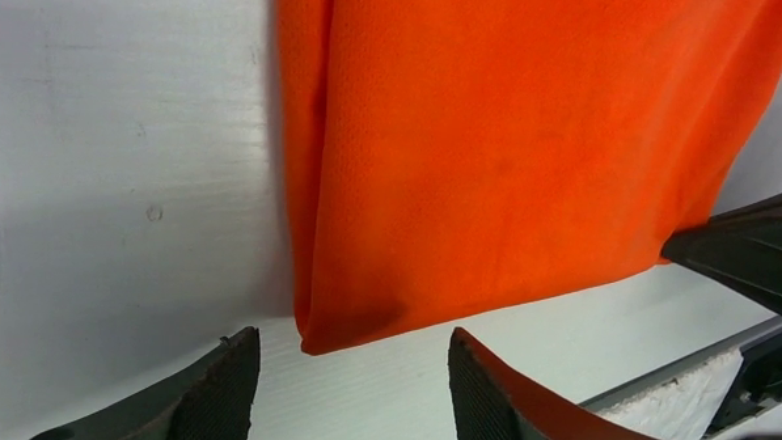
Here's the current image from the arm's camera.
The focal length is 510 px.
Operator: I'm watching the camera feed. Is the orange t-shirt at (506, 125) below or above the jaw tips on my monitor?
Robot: above
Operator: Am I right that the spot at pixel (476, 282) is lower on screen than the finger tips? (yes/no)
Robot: no
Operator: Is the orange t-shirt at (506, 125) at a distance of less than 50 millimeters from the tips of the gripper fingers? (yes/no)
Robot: no
